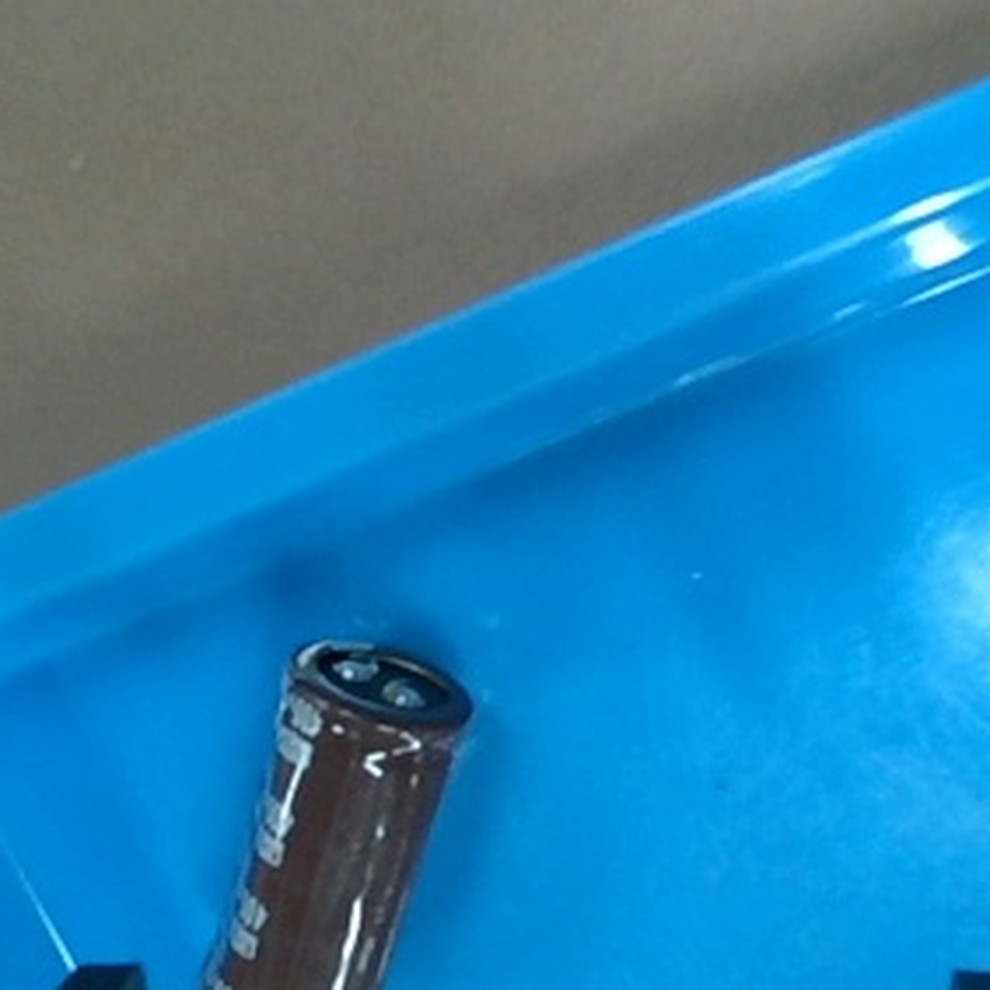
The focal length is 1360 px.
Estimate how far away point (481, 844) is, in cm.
23.0
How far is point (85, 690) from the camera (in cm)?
22.9
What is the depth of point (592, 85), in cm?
20.5
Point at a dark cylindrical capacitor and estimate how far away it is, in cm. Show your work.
Position in the image: (369, 725)
Edges: (257, 831), (410, 880)
Apparent size = sqrt((410 - 257)^2 + (880 - 831)^2) = 161 px
True size ≈ 2.4 cm
Distance from the camera = focal length * true size / apparent size = 1360 * 2.4 / 161 = 20.3 cm
